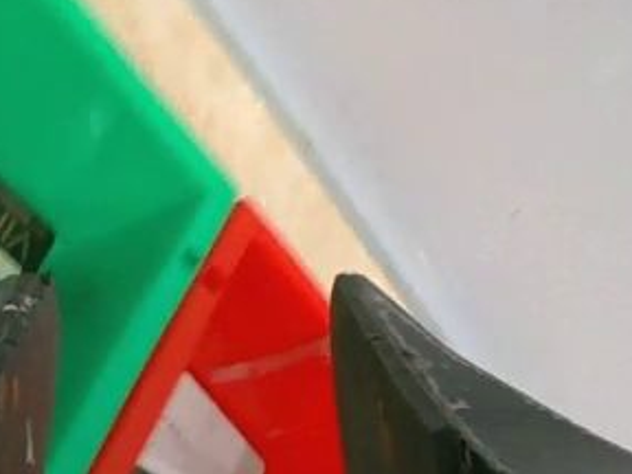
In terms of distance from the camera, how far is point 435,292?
527mm

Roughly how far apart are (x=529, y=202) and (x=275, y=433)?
180mm

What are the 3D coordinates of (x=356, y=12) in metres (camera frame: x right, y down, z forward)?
(0.018, -0.104, 0.438)

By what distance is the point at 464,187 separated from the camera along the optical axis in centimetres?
48.0

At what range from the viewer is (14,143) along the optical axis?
0.304 metres

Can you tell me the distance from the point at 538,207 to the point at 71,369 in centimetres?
28.2

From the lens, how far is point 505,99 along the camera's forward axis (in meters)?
0.440

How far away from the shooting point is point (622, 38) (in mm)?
400

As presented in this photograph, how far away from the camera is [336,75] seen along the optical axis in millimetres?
465

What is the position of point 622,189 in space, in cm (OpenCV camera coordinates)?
(13.8, -2.2, 44.7)

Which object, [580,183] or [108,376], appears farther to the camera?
[580,183]

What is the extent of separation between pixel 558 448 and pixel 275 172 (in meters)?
0.368

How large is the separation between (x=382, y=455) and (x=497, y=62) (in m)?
0.344

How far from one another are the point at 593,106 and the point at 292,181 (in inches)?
5.47

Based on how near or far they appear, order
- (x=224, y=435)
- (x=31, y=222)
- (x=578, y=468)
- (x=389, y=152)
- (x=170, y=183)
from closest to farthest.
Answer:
(x=578, y=468), (x=170, y=183), (x=31, y=222), (x=224, y=435), (x=389, y=152)

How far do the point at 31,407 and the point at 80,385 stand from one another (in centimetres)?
12.4

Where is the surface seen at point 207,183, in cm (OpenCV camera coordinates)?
(-3.4, -1.7, 29.1)

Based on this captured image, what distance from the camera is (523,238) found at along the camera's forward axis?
0.485m

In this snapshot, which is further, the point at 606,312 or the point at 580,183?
the point at 606,312

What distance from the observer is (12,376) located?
0.112m

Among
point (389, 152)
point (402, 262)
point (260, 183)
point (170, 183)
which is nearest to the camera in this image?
point (170, 183)

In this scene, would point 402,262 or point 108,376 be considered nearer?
point 108,376

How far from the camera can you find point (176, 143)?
0.933 ft
